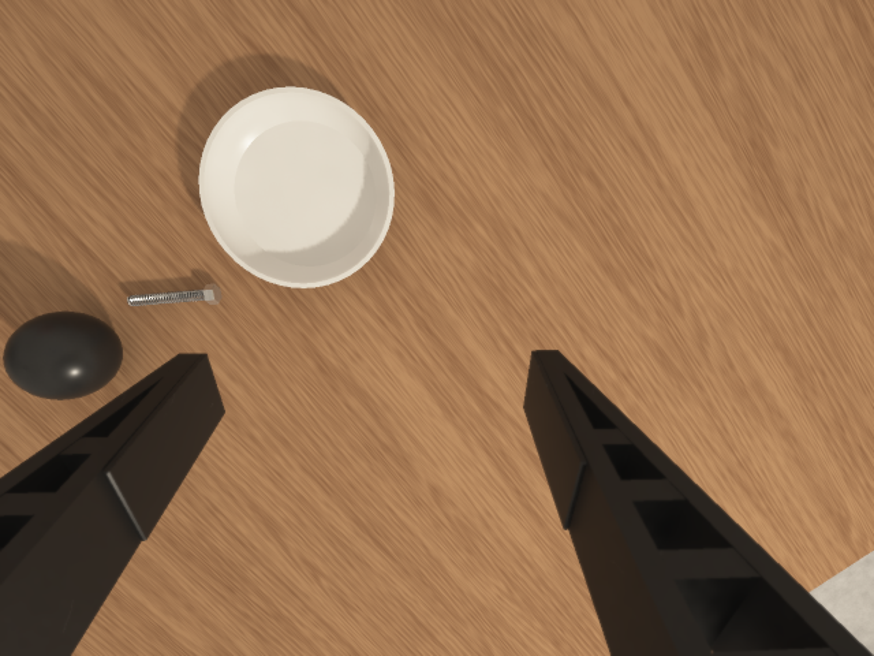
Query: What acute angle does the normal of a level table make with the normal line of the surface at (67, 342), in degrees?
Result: 49 deg
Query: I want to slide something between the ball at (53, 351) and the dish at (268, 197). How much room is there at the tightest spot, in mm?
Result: 70 millimeters
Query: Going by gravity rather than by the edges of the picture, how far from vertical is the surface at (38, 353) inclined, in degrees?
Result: 69 deg
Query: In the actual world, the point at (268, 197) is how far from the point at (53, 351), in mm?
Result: 116 millimeters
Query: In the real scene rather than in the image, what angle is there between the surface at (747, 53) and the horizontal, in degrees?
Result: 0 deg
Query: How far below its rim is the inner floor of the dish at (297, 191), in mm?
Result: 14 millimeters
